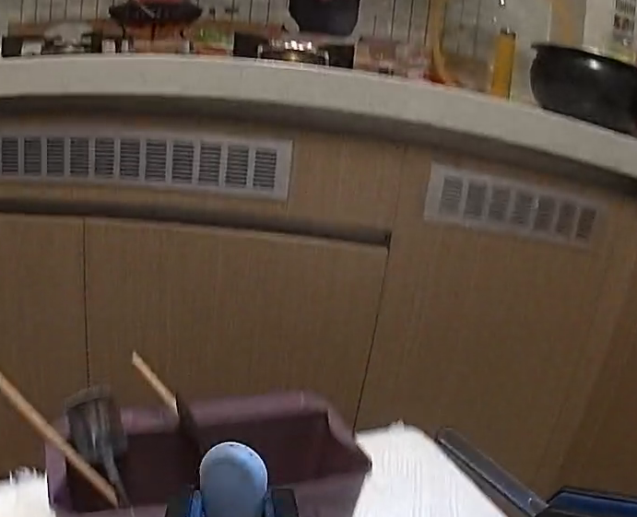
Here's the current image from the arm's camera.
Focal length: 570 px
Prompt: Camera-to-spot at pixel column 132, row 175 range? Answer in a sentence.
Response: The spot at pixel column 132, row 175 lies at roughly 76.9 cm from the camera.

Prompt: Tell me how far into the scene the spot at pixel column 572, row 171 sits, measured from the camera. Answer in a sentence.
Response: Seen from the camera, the spot at pixel column 572, row 171 lies at a depth of 78.8 cm.

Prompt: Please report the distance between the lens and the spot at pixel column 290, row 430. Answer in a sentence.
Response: Relative to the camera, the spot at pixel column 290, row 430 sits at a depth of 37.7 cm.

